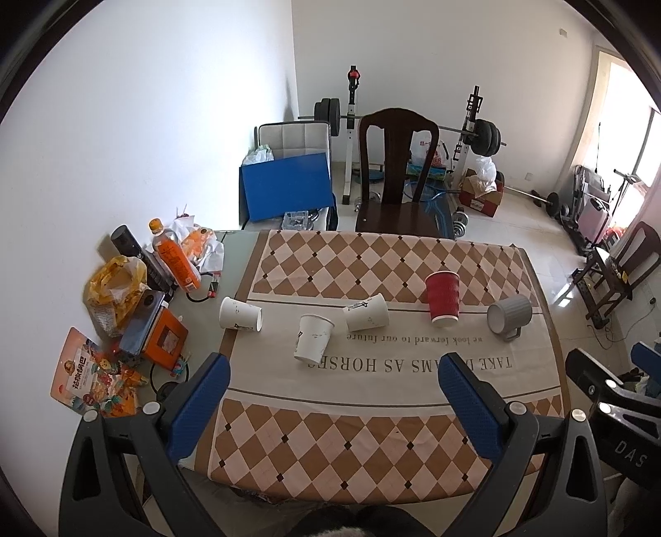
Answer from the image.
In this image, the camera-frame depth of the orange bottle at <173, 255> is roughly 52.7 centimeters.
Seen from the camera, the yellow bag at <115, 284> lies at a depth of 41.2 centimeters.
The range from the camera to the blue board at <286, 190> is 121.9 centimeters.
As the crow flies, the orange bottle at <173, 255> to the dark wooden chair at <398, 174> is 119.0 centimeters.
